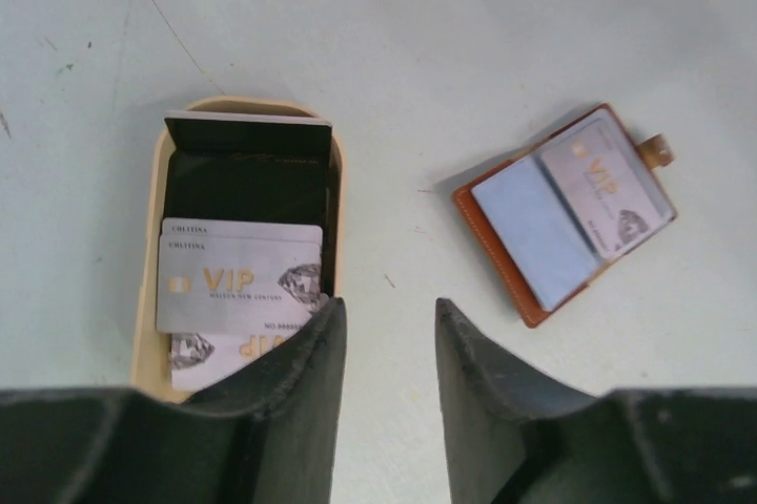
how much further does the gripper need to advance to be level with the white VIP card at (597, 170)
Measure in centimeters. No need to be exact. 16 cm
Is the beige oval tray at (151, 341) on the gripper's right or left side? left
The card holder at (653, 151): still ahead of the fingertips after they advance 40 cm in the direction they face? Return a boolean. false
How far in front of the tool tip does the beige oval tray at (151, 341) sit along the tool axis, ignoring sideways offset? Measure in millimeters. 35 mm
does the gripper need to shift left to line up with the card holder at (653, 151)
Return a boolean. false
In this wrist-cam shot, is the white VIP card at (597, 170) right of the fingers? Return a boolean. true
